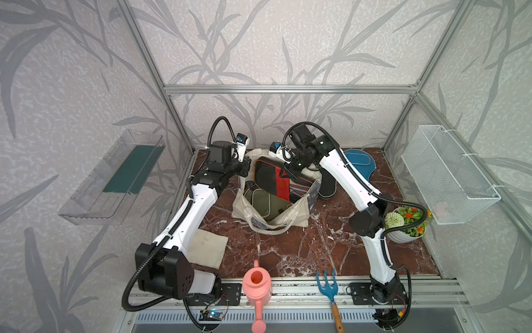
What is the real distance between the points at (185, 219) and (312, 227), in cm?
60.3
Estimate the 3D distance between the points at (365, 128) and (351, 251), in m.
0.69
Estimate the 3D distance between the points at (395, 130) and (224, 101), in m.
0.94
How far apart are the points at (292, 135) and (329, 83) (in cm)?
45.6
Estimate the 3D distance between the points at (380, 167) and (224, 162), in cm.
90.7
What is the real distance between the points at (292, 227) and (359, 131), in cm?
68.7
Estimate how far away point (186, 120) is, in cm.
110.7
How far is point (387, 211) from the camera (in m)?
0.57
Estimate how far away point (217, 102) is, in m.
1.04
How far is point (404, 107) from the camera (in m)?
1.04
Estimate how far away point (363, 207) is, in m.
0.54
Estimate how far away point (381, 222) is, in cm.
58.7
